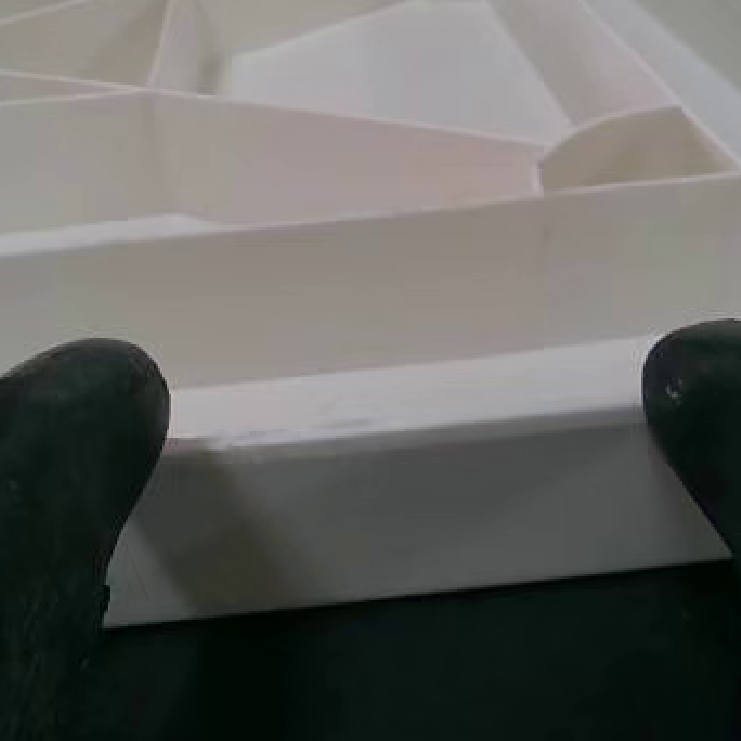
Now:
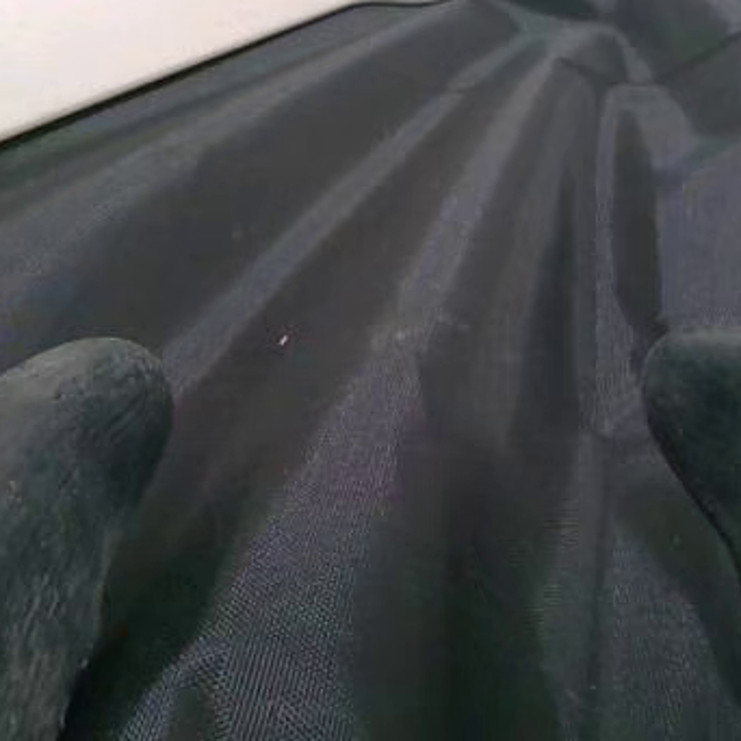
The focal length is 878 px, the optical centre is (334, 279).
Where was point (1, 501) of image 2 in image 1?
on the gripper
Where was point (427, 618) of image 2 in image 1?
out of view
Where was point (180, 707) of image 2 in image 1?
moved
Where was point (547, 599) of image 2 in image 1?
out of view
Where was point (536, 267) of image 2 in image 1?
out of view
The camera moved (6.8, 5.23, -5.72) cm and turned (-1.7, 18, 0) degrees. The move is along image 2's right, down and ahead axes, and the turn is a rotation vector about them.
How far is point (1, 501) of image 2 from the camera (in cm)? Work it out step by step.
Match in image 1: it moves with the camera, so can't triangulate
Depth ≈ 6.6 cm
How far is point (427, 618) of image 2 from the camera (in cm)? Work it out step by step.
Match in image 1: out of view, so can't triangulate
Depth ≈ 10.4 cm
